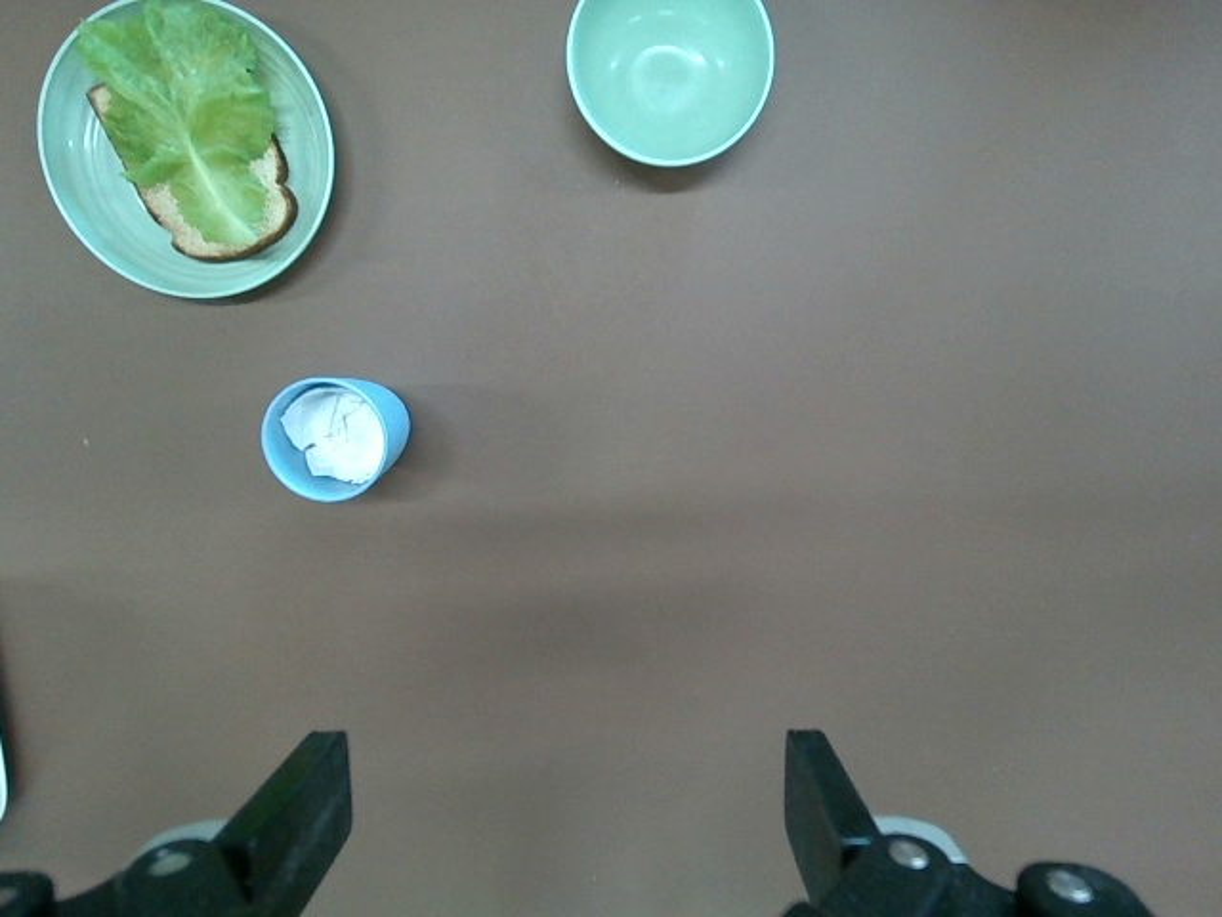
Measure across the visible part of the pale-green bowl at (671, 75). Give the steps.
True size: about 13.4 cm
Opposite edges: (569, 84), (770, 84)
Size in pixels = 770 - 569 = 201 px
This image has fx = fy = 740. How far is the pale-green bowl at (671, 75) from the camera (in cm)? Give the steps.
Distance from the camera = focal length * true size / size in pixels = 740 * 13.4 / 201 = 49.3 cm
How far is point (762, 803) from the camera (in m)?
0.631
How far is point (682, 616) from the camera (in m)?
0.600
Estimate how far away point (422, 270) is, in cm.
54.9
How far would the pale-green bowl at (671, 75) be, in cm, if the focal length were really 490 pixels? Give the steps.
Distance from the camera = focal length * true size / size in pixels = 490 * 13.4 / 201 = 32.7 cm
